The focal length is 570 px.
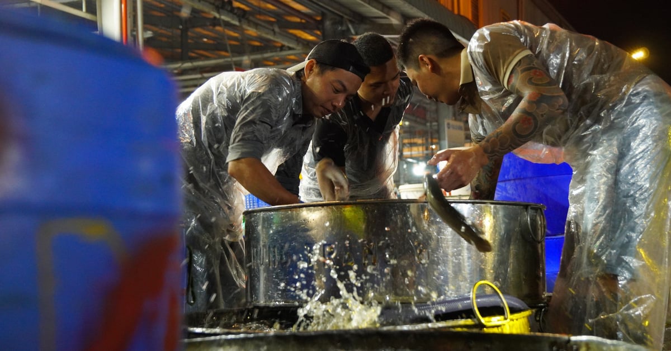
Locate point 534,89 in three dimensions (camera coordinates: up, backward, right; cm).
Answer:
(32, -210, 73)

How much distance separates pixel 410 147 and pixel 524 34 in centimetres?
1176

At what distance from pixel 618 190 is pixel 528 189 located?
5.53 feet

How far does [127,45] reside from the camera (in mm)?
605

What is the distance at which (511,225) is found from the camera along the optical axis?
2020 millimetres

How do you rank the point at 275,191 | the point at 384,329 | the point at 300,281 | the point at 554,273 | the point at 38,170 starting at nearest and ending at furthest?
the point at 38,170 → the point at 384,329 → the point at 300,281 → the point at 275,191 → the point at 554,273

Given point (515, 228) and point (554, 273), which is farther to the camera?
point (554, 273)

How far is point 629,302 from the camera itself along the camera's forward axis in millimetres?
2094

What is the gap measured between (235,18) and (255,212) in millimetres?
3952

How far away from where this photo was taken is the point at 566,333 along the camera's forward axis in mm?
2232

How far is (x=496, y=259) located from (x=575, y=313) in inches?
20.7

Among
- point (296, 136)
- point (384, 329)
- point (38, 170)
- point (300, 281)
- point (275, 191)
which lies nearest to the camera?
point (38, 170)

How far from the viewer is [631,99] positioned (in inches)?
88.0

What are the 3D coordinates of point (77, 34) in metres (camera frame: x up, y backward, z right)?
(0.14, -0.55, -0.25)

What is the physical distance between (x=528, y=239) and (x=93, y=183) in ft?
5.88

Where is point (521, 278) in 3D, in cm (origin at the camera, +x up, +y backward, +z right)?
(-37, -204, 66)

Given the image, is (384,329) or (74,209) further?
(384,329)

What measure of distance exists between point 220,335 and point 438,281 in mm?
833

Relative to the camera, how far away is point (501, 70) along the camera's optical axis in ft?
7.32

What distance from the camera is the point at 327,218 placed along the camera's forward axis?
1.94 metres

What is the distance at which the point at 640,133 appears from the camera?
217cm

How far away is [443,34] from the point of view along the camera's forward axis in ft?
9.18

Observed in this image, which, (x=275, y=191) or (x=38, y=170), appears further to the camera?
(x=275, y=191)
